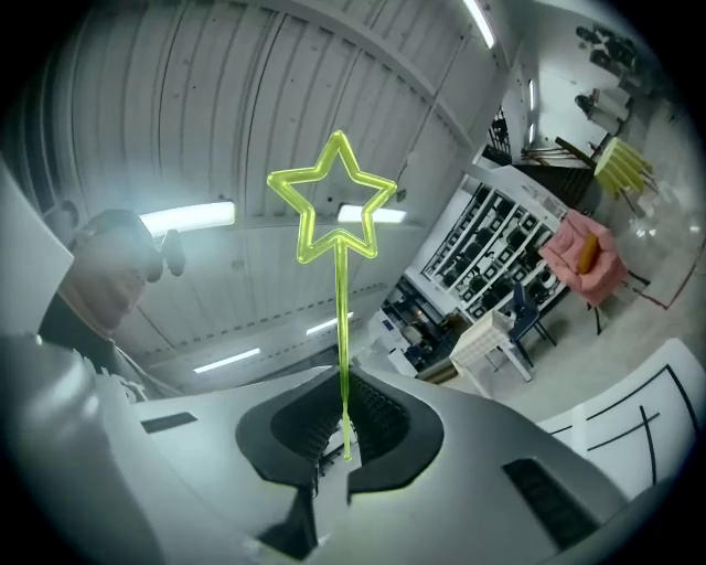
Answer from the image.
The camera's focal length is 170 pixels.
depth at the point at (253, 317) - 2.61 m
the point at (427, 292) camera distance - 8.35 m
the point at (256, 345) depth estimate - 3.29 m
